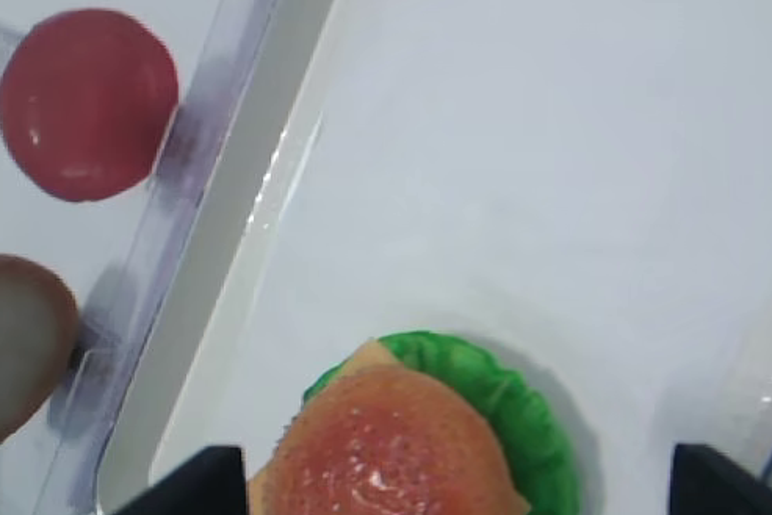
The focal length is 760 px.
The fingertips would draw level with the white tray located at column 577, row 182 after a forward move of 19.1 cm.
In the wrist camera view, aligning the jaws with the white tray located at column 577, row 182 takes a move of 4.7 cm right and 1.6 cm up.
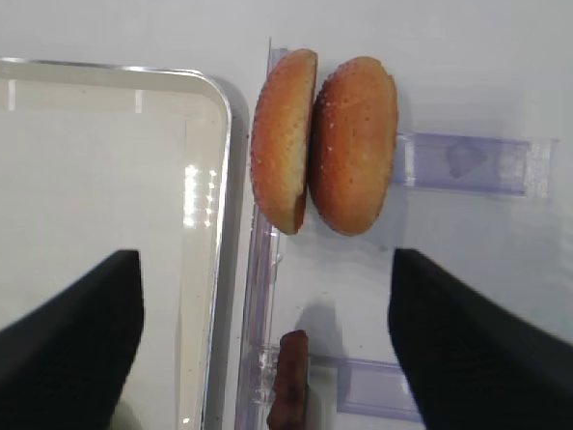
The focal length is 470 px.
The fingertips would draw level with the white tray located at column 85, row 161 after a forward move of 19.7 cm.
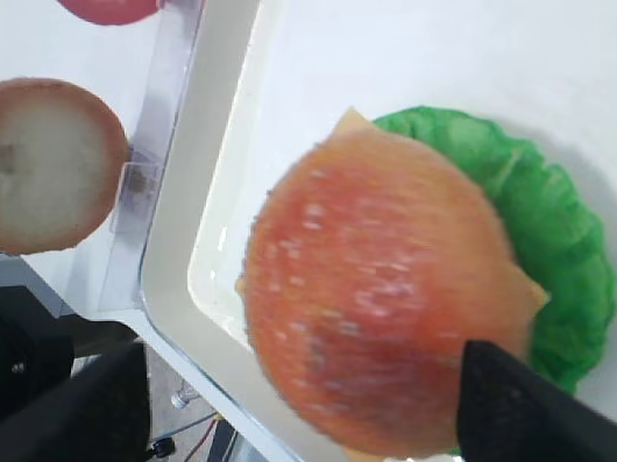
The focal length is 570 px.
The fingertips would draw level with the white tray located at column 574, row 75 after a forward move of 8.8 cm.
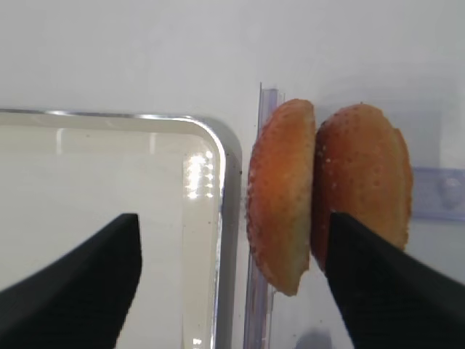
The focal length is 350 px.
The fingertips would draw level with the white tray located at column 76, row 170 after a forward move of 13.6 cm.
